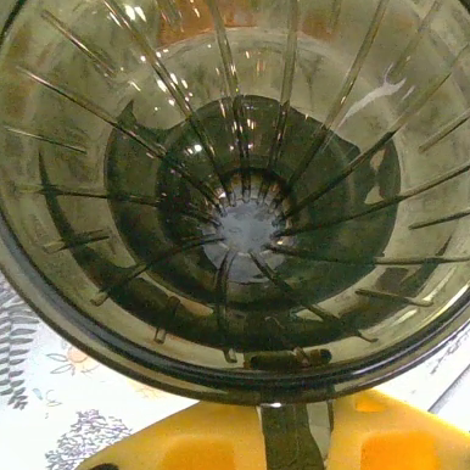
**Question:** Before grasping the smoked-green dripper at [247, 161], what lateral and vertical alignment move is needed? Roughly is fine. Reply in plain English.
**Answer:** 1cm left and 3cm up to line up with the smoked-green dripper at [247, 161].

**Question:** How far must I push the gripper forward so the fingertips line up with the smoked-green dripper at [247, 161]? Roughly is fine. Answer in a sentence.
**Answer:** I'd say 7cm.

